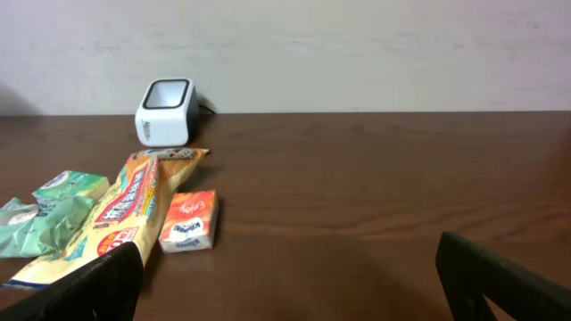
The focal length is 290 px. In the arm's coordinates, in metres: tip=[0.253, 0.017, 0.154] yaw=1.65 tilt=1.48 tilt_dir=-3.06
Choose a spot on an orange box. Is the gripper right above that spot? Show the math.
Orange box: pixel (187, 233)
Going straight down, the gripper lands: below the picture
Error right in the picture: about -0.102 m
Error up in the picture: about 0.153 m
Picture right, in the arm's axes = (cos(yaw), sin(yaw)) = (cos(1.65), sin(1.65)) = (-0.079, 0.997)
Picture up, in the arm's axes = (-sin(yaw), cos(yaw)) = (-0.997, -0.079)
Move = error right * picture right + error up * picture up = -0.102 * (-0.079, 0.997) + 0.153 * (-0.997, -0.079) = (-0.144, -0.114) m
New position = tip + move = (0.253, 0.017) + (-0.144, -0.114) = (0.109, -0.097) m
Distance to move = sqrt((-0.144)^2 + (-0.114)^2) = 0.184 m
Lined up (within 0.02 m)? 0.184 >= 0.02, so no
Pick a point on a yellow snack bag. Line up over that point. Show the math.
Yellow snack bag: pixel (126, 218)
Going straight down, the gripper lands: below the picture
Error right in the picture: about -0.168 m
Error up in the picture: about 0.163 m
Picture right, in the arm's axes = (cos(yaw), sin(yaw)) = (cos(1.65), sin(1.65)) = (-0.079, 0.997)
Picture up, in the arm's axes = (-sin(yaw), cos(yaw)) = (-0.997, -0.079)
Move = error right * picture right + error up * picture up = -0.168 * (-0.079, 0.997) + 0.163 * (-0.997, -0.079) = (-0.149, -0.180) m
New position = tip + move = (0.253, 0.017) + (-0.149, -0.180) = (0.104, -0.163) m
Distance to move = sqrt((-0.149)^2 + (-0.180)^2) = 0.234 m
Already lined up (within 0.02 m)? 0.234 >= 0.02, so no
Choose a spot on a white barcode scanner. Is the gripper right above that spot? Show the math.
White barcode scanner: pixel (167, 111)
Going straight down, the gripper lands: below the picture
Error right in the picture: about -0.199 m
Error up in the picture: about 0.391 m
Picture right, in the arm's axes = (cos(yaw), sin(yaw)) = (cos(1.65), sin(1.65)) = (-0.079, 0.997)
Picture up, in the arm's axes = (-sin(yaw), cos(yaw)) = (-0.997, -0.079)
Move = error right * picture right + error up * picture up = -0.199 * (-0.079, 0.997) + 0.391 * (-0.997, -0.079) = (-0.374, -0.229) m
New position = tip + move = (0.253, 0.017) + (-0.374, -0.229) = (-0.121, -0.212) m
Distance to move = sqrt((-0.374)^2 + (-0.229)^2) = 0.439 m
Lined up (within 0.02 m)? 0.439 >= 0.02, so no
